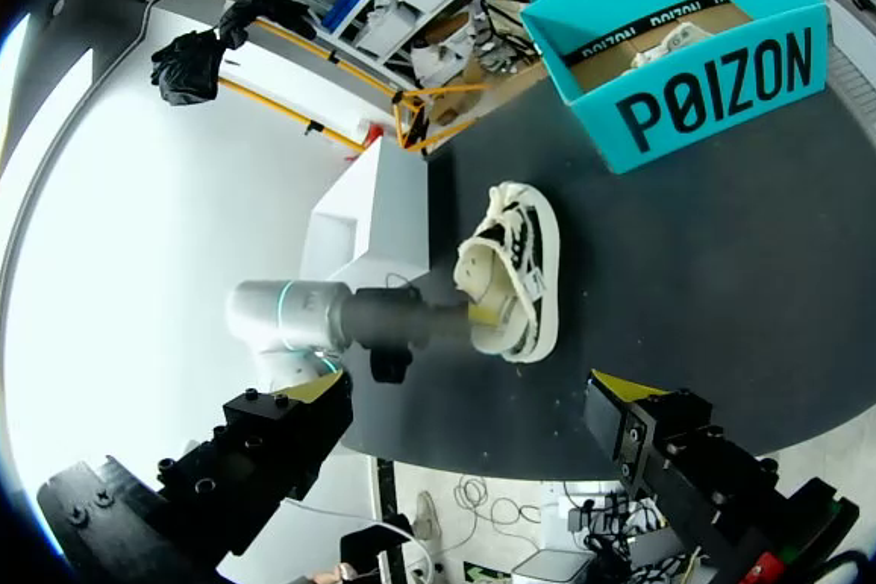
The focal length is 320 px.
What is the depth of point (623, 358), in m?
0.34
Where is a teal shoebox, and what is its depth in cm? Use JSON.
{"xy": [678, 114], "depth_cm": 28.6}
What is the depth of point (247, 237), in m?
1.46
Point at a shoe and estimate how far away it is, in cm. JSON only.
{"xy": [506, 269], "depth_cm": 38.6}
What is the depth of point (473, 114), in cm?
190.8
